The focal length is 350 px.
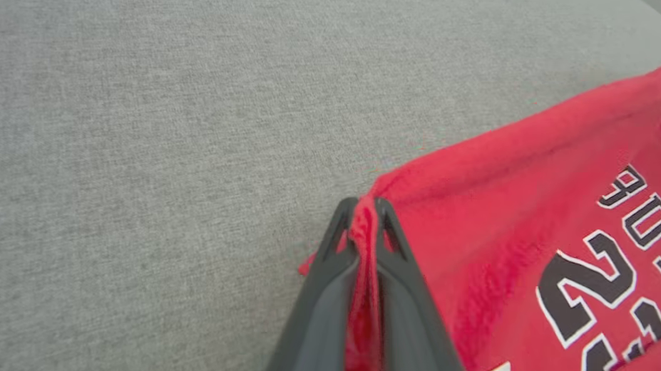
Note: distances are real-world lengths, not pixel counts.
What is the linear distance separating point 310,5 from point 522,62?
17.4 centimetres

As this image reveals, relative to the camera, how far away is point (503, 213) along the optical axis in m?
0.170

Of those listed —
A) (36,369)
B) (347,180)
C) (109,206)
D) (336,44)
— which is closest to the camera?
(36,369)

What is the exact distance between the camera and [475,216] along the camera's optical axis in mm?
166

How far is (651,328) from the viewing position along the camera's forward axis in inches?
7.29

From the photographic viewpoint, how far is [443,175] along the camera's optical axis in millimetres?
160

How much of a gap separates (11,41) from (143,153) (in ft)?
0.321

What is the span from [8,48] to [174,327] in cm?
16.4

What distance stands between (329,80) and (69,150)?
135mm

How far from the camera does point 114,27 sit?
0.646 feet

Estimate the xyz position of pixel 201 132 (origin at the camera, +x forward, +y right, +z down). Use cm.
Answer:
(17.4, -6.3, -2.6)

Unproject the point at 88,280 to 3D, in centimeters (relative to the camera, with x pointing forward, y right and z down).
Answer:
(13.5, -9.1, 3.6)

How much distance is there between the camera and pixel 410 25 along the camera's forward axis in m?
0.261

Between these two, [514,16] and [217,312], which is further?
[514,16]

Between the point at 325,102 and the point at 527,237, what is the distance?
0.136m

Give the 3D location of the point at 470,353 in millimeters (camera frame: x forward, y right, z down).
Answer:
(148, 63, 75)

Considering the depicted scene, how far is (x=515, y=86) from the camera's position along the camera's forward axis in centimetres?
25.1

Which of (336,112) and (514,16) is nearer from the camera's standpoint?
(336,112)

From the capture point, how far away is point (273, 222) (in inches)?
6.31

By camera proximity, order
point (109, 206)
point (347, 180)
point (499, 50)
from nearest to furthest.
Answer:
1. point (109, 206)
2. point (347, 180)
3. point (499, 50)

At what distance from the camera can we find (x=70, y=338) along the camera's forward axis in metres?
0.125

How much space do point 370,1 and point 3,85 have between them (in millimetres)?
231

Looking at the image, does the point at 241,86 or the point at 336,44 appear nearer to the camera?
the point at 241,86
